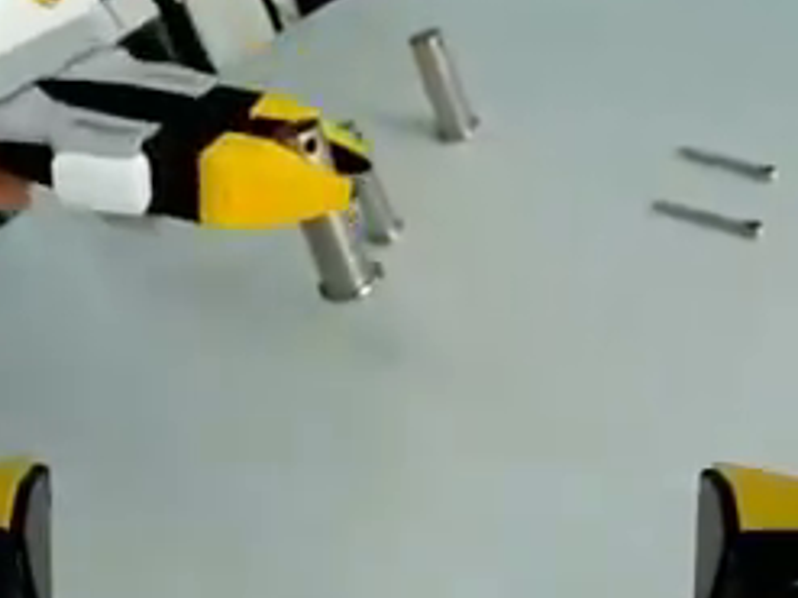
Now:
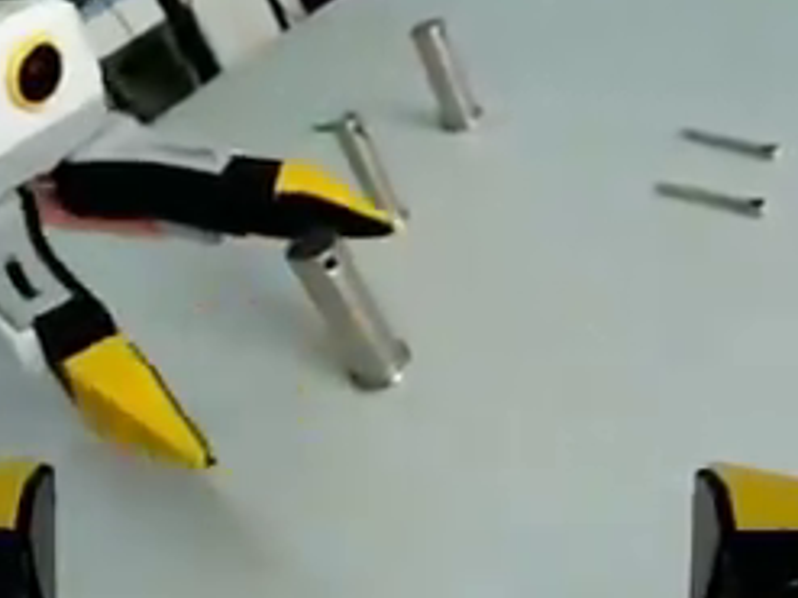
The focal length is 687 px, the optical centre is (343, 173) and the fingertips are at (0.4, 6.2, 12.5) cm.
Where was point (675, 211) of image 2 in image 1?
[670, 228]
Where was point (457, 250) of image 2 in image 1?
[454, 259]
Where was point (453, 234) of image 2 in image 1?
[451, 243]
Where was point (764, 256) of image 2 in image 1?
[758, 273]
